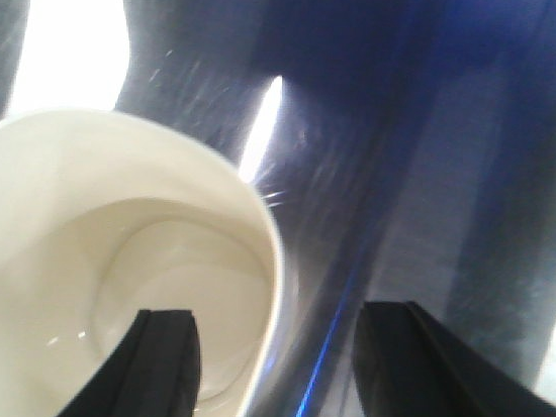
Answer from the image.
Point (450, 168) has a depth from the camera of 27.0 centimetres.
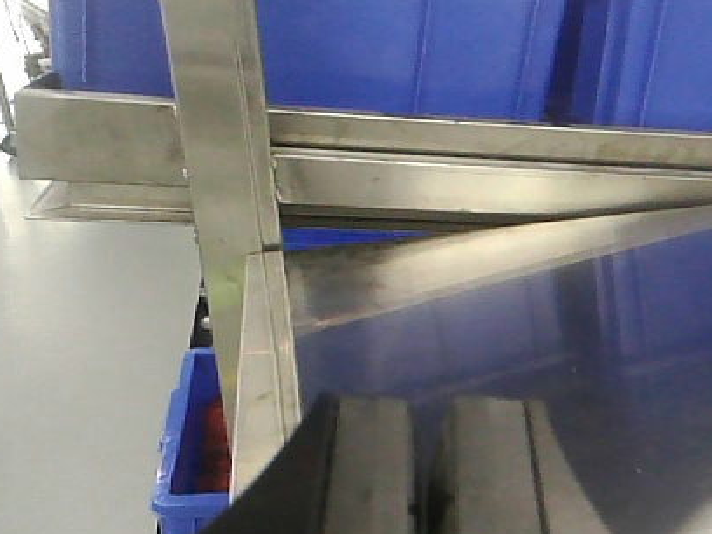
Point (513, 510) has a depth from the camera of 8.7 centimetres.
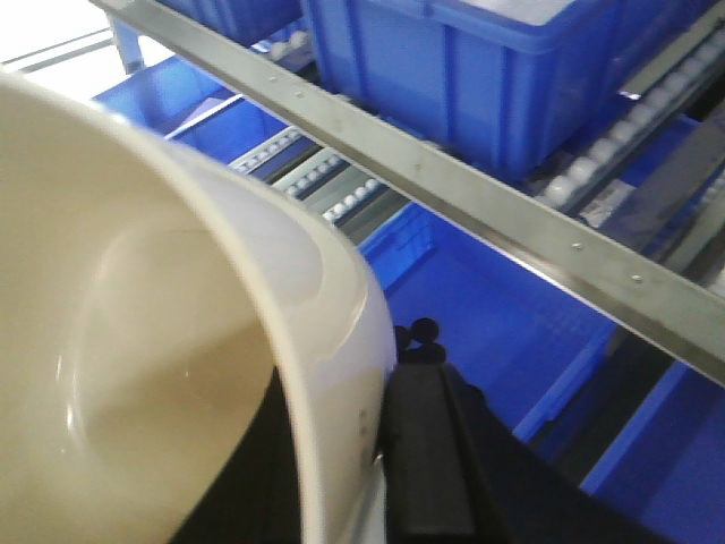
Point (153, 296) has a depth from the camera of 17.6 centimetres.
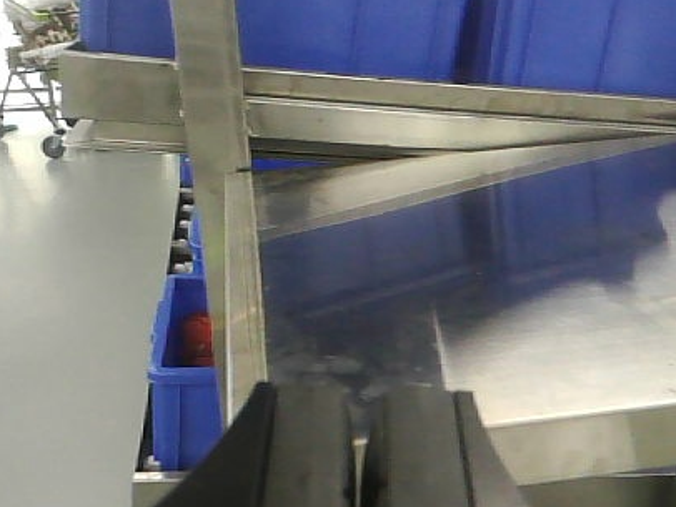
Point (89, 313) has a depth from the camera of 227.2 centimetres.
